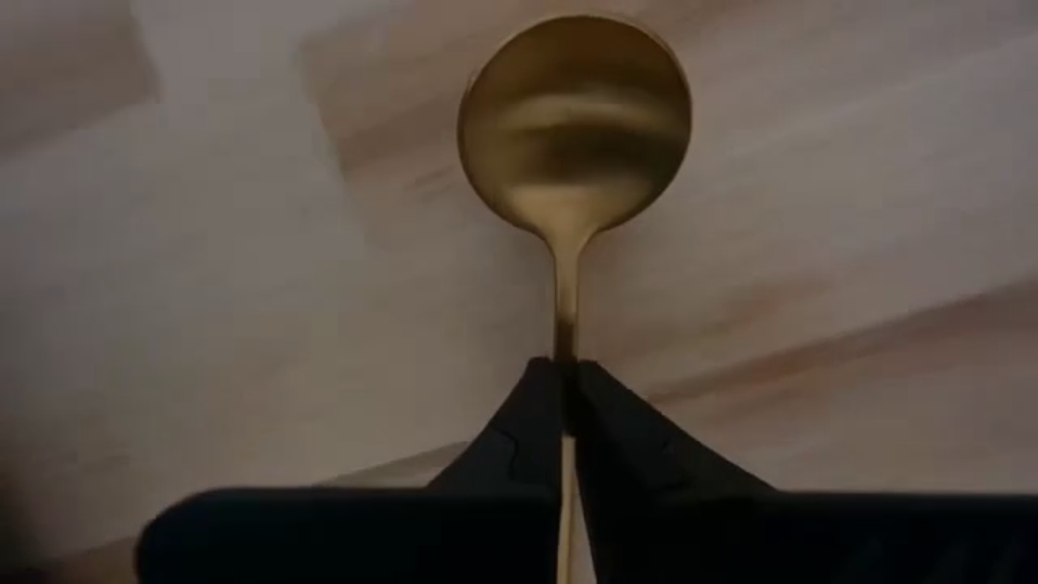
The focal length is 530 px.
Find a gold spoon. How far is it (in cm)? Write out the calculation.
Pixel: (574, 120)
Edge pixels: (459, 118), (635, 213)
Apparent size = sqrt((635 - 459)^2 + (213 - 118)^2) = 200 px
Actual size ≈ 3.5 cm
Depth = focal length * actual size / apparent size = 530 * 3.5 / 200 = 9.3 cm
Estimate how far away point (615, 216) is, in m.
0.093
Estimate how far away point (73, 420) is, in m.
0.123
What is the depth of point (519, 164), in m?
0.092
